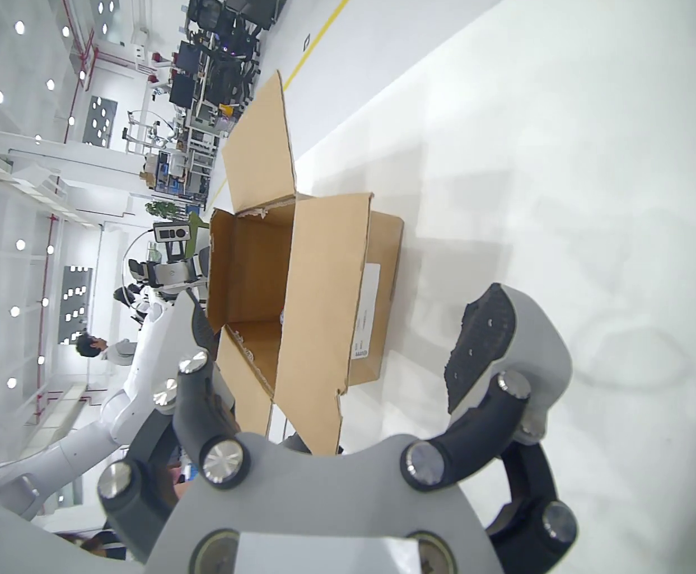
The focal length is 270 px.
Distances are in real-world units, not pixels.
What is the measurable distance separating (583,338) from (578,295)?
0.111ft

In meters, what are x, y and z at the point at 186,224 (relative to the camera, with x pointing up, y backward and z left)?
(0.126, -0.509, 0.325)

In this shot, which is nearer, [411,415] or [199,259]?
[411,415]

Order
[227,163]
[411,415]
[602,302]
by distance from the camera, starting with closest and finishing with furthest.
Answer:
[602,302]
[411,415]
[227,163]

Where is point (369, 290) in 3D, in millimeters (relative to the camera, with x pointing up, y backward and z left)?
(-5, -352, -26)

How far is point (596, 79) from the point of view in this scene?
19.1 centimetres

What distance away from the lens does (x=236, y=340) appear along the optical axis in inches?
18.76

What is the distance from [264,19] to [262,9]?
111 millimetres

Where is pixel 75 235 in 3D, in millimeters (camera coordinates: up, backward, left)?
(1172, -5523, 6300)

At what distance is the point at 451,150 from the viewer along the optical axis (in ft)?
1.005

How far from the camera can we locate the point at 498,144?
0.857ft

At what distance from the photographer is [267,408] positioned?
1.035 ft

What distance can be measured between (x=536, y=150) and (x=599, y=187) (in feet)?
0.211

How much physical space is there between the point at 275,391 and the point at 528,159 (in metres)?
0.356

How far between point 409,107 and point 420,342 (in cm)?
32.3

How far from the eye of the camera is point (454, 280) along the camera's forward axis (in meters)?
0.302

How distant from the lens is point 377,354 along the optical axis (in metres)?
0.383

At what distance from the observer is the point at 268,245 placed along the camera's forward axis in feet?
1.858

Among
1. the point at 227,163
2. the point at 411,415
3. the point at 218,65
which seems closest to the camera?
the point at 411,415

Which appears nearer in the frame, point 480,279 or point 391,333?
point 480,279

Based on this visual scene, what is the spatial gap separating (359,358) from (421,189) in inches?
9.28

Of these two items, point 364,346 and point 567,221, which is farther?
point 364,346

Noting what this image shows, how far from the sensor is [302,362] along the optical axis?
0.267m
